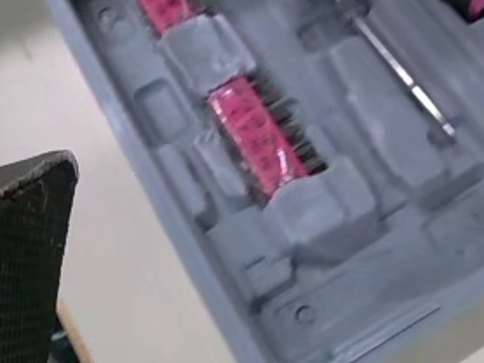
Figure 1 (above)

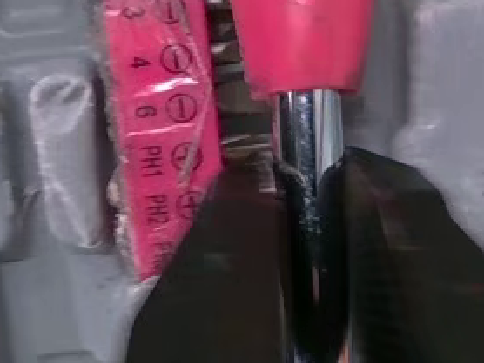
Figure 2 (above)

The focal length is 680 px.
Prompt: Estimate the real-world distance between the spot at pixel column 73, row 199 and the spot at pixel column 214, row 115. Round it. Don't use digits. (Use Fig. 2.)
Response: One inch

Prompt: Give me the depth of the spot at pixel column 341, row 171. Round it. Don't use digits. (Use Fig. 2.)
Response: Four inches

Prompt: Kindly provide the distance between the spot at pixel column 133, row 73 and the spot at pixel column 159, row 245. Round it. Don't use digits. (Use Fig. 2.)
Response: One inch

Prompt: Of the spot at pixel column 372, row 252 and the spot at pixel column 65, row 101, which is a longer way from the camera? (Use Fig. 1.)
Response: The spot at pixel column 65, row 101

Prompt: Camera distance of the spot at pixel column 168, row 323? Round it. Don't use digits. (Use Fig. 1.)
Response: Ten inches

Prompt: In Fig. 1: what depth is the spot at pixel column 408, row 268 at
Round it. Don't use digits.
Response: Nine inches

